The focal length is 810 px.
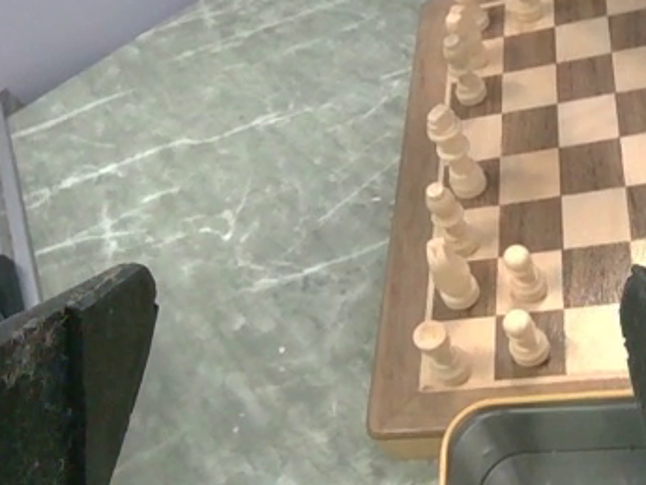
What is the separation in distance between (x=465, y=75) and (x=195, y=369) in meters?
0.209

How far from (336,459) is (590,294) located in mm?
135

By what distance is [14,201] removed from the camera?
1.949ft

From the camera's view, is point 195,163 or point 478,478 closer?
point 478,478

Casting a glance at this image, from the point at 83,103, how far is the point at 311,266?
0.286 meters

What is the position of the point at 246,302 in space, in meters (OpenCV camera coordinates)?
(-0.040, 0.032, 0.451)

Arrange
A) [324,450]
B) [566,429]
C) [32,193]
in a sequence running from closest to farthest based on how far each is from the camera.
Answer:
1. [566,429]
2. [324,450]
3. [32,193]

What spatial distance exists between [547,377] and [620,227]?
77mm

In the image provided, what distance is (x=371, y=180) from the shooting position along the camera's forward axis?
46.6cm

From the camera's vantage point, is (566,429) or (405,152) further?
(405,152)

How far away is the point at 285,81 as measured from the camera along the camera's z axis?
0.554 metres

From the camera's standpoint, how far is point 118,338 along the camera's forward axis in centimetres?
13.9

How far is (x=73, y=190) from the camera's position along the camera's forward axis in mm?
578

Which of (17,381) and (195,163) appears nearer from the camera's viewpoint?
(17,381)

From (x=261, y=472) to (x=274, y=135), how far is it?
0.221 m

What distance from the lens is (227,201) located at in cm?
50.6

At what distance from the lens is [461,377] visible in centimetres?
33.9

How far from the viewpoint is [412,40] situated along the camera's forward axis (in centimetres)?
52.5

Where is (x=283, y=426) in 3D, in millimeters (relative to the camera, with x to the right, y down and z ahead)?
(-17, 86, 396)

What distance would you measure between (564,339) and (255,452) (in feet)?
0.511

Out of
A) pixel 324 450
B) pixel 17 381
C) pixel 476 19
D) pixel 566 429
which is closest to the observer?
pixel 17 381

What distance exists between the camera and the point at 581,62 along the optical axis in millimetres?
416

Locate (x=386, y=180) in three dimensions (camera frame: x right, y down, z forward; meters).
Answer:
(0.037, -0.035, 0.461)
